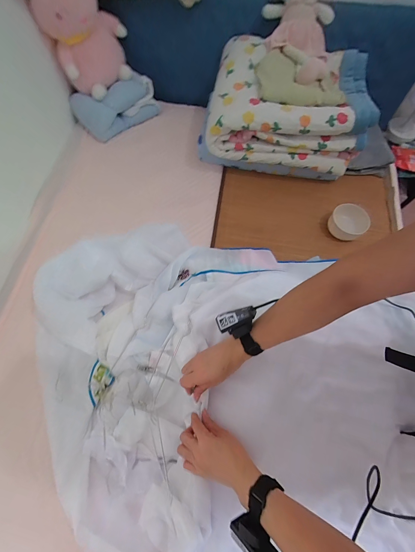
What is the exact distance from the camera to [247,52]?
74.5 cm

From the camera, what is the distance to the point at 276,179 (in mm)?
837

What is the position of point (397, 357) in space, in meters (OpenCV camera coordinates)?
(0.397, 0.171, 0.516)

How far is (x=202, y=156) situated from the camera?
2.839 ft

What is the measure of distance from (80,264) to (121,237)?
0.127 m

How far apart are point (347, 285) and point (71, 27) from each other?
990 millimetres

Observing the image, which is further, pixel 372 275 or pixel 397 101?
pixel 397 101

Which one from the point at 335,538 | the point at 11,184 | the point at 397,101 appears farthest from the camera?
the point at 397,101

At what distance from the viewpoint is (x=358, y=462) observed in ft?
1.752

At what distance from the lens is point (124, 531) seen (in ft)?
1.507

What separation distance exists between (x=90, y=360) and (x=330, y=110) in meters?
0.894

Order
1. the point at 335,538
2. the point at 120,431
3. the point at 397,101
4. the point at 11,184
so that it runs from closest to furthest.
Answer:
the point at 335,538
the point at 120,431
the point at 11,184
the point at 397,101

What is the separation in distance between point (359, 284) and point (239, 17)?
90.8 centimetres

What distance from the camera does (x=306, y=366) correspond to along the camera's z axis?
554 millimetres

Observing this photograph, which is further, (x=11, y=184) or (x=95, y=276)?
(x=11, y=184)

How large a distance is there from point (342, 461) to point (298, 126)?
32.78 inches

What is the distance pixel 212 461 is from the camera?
0.406m

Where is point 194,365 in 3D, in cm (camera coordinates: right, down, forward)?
(-2.5, 16.9, 46.4)

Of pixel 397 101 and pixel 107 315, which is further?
pixel 397 101

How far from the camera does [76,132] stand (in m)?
0.918

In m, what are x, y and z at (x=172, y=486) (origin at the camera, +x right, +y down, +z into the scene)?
(-0.063, 0.375, 0.438)

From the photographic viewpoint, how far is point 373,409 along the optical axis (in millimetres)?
558

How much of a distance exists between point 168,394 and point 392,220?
900 millimetres
